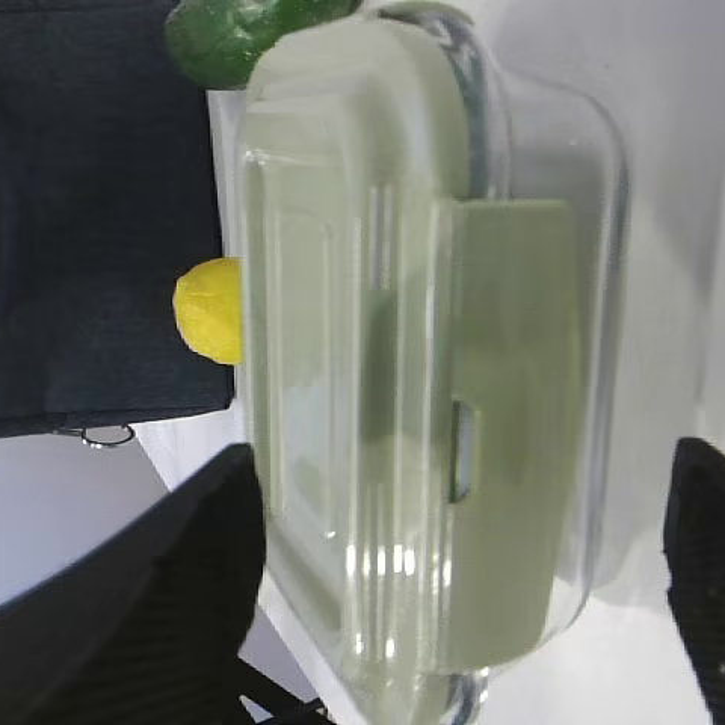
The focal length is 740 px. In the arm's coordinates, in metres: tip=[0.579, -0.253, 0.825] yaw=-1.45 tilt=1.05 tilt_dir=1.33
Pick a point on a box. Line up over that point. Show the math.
Box: pixel (420, 348)
Where the gripper would land: (705, 440)
Error right in the image ~ -0.010 m
Error up in the image ~ 0.022 m
Image right, in the arm's axes = (cos(yaw), sin(yaw)) = (cos(-1.45), sin(-1.45)) = (0.121, -0.993)
Image up, in the arm's axes = (-sin(yaw), cos(yaw)) = (0.993, 0.121)
Move = error right * image right + error up * image up = -0.010 * (0.121, -0.993) + 0.022 * (0.993, 0.121) = (0.021, 0.013) m
Target = tip + move = (0.579, -0.253) + (0.021, 0.013) = (0.600, -0.240) m
Length of the move = sqrt(0.021**2 + 0.013**2) = 0.025 m
Lined up before the move (within 0.02 m)? 0.025 >= 0.02, so no
